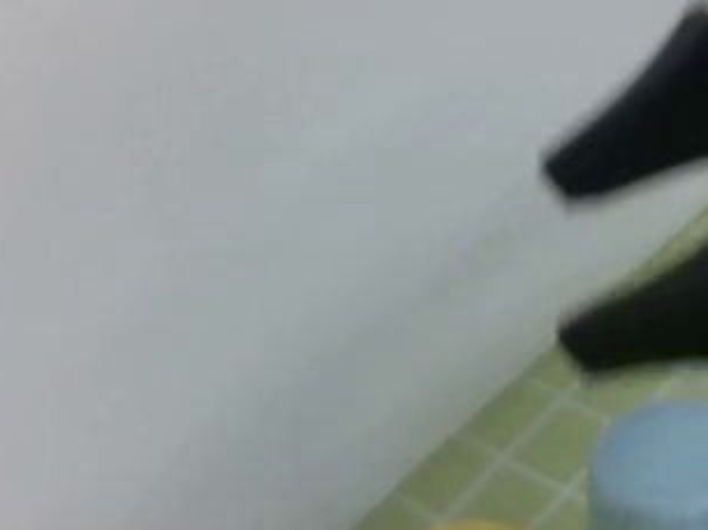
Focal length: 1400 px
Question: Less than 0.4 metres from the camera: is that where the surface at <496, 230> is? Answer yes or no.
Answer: No

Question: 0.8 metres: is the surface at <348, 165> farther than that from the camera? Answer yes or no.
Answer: No

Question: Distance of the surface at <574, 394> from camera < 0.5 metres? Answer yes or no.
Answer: No

